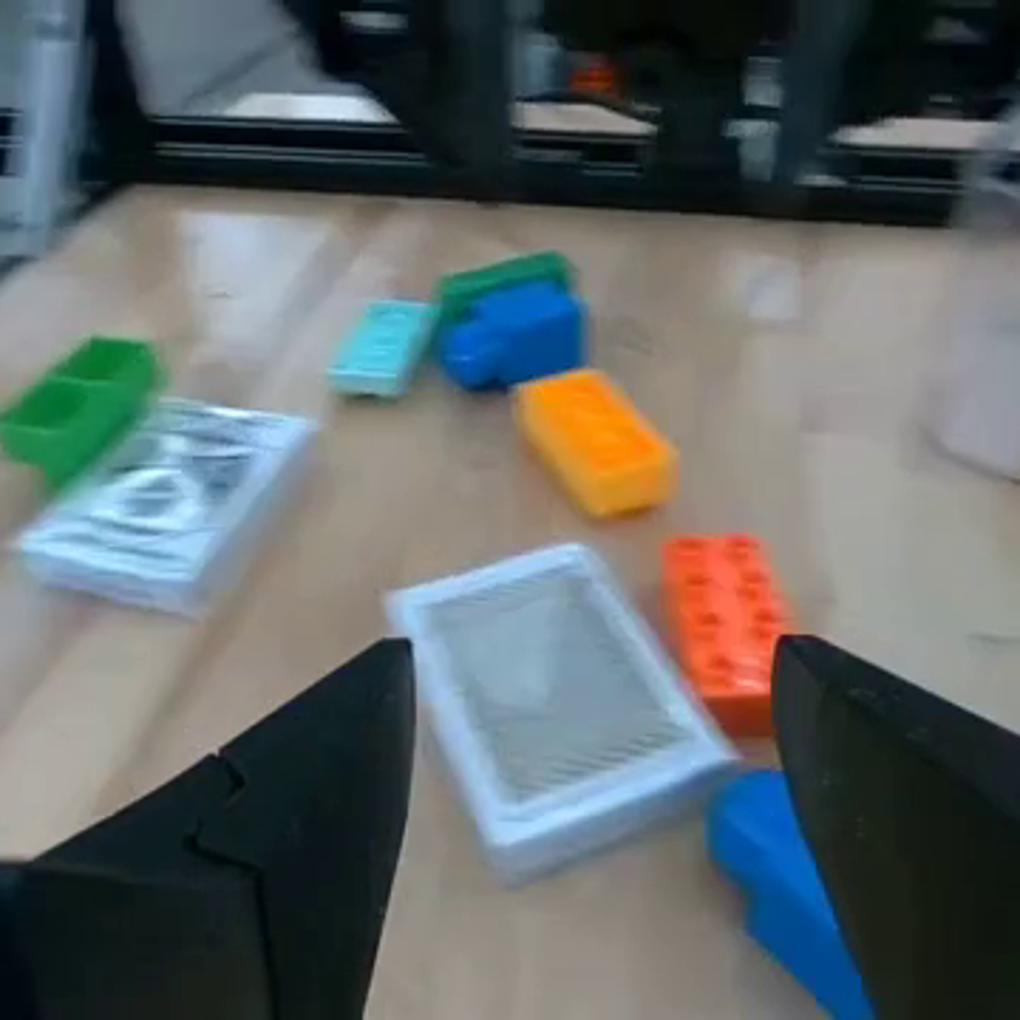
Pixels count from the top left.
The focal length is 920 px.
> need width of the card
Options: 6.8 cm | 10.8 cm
6.8 cm
